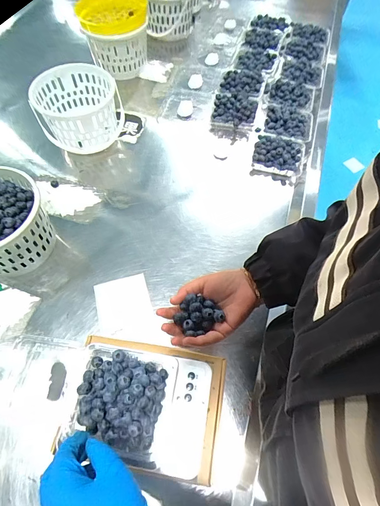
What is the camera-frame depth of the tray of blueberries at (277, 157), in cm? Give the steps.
Opposite edges: (253, 152), (301, 165)
Actual size across the line of sight ≈ 11.4 cm
Apparent size = √((301 − 253)² + (165 − 152)²) = 50 px
Focal length ≈ 290 px
Depth = focal length × actual size / apparent size = 290 × 11.4 / 50 = 66.1 cm
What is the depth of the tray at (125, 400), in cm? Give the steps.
Opposite edges: (156, 357), (132, 465)
Actual size across the line of sight ≈ 14.3 cm
Apparent size = √((156 − 132)² + (465 − 357)²) = 111 px
Depth = focal length × actual size / apparent size = 290 × 14.3 / 111 = 37.4 cm
